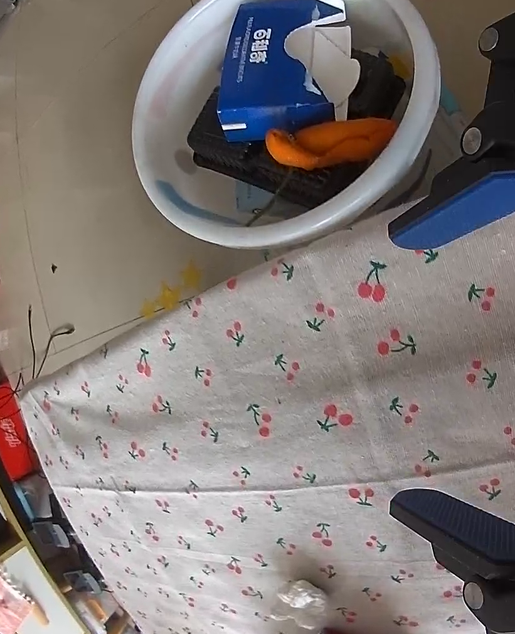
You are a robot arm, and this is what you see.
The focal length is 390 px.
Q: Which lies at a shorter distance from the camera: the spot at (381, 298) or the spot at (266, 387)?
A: spot at (381, 298)
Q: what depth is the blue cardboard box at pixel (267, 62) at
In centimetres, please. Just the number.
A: 18.9
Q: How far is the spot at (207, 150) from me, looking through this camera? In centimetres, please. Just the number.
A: 23.5
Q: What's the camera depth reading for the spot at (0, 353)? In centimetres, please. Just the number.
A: 99.3
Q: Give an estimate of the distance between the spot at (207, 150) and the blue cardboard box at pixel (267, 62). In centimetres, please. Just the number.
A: 7.1
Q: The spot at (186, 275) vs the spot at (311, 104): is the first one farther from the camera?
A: Yes.
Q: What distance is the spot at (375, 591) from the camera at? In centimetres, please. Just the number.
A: 18.7
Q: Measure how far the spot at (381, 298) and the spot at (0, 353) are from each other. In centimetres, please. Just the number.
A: 118.5
